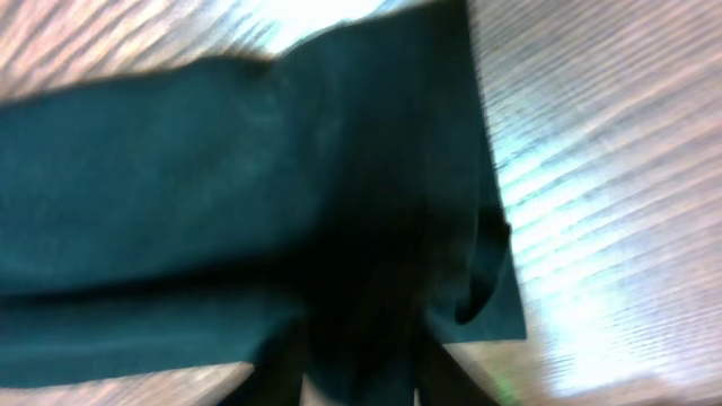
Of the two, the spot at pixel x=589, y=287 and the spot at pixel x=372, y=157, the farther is the spot at pixel x=589, y=287.
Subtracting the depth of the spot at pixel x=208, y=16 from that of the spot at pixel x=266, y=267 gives 6 cm.
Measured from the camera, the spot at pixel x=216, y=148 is 15 cm away.
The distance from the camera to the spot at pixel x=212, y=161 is 15 cm.
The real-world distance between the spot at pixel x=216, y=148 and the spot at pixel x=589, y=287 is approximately 18 cm.
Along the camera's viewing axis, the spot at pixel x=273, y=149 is 15 cm out.
